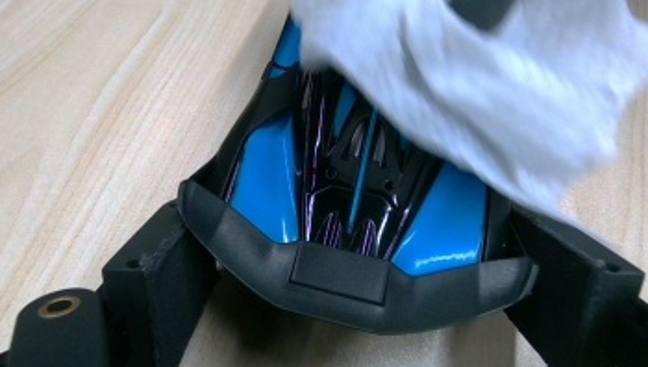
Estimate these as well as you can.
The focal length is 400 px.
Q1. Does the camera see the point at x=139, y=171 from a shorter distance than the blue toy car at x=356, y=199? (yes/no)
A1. No

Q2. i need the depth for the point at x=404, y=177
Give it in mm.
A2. 76 millimetres

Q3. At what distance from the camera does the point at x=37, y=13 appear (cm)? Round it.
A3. 15 centimetres

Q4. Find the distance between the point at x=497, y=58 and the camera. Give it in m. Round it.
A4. 0.07 metres

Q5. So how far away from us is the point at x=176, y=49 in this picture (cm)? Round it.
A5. 15 centimetres

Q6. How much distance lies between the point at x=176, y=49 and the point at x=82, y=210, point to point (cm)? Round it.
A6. 7 centimetres

